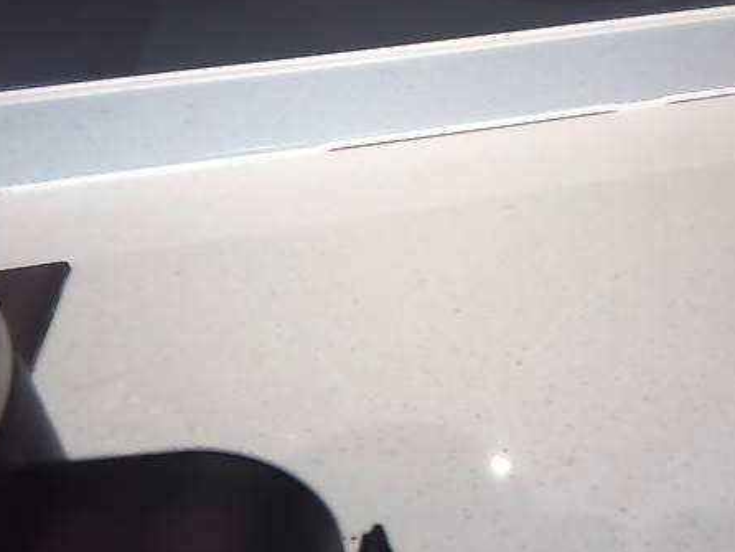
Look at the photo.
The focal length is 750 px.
The spot at pixel (374, 313) appears at a camera distance of 326mm.
The spot at pixel (396, 470) appears at a camera distance of 249mm.
The spot at pixel (328, 470) appears at a camera distance of 253mm.
The spot at pixel (473, 112) appears at a camera distance of 483mm.
The spot at pixel (559, 404) appears at a camera distance of 268mm.
